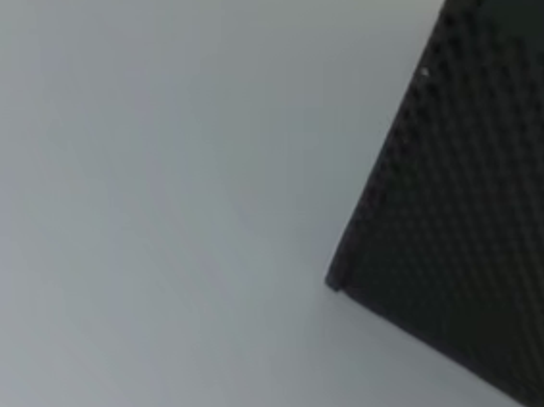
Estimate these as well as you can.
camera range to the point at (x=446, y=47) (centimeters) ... 12
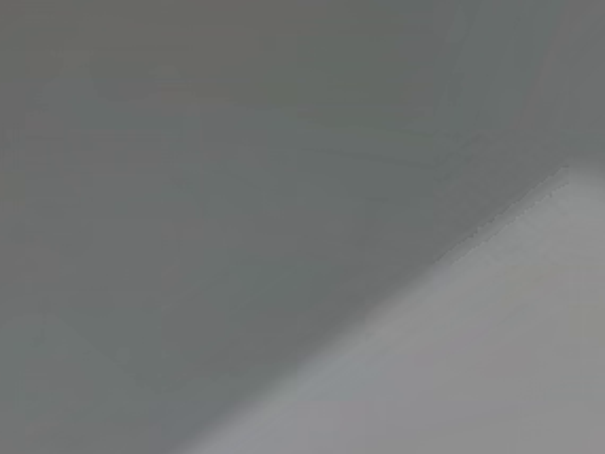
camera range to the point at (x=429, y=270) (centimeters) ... 20
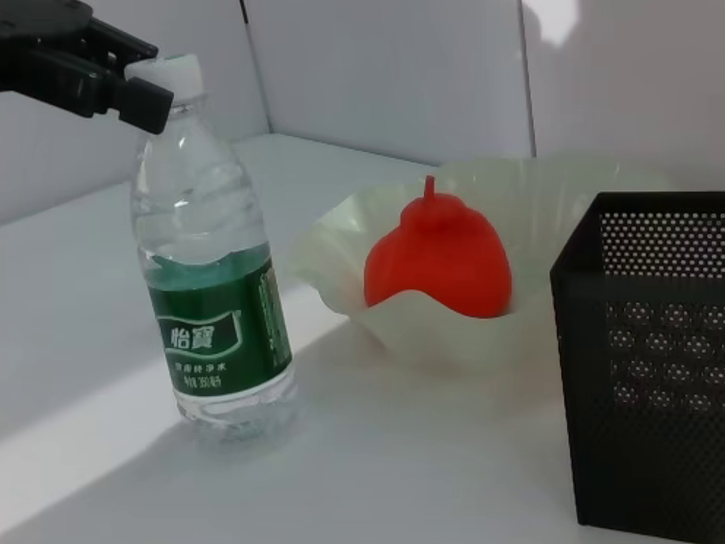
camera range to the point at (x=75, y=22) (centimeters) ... 38
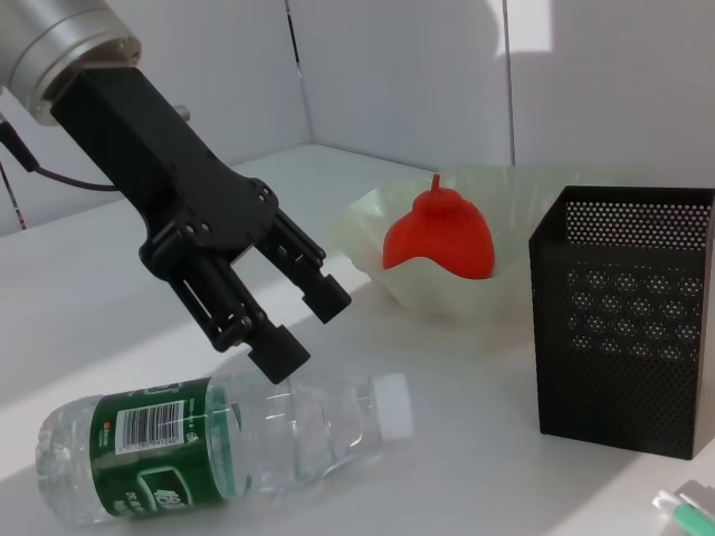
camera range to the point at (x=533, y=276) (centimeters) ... 31
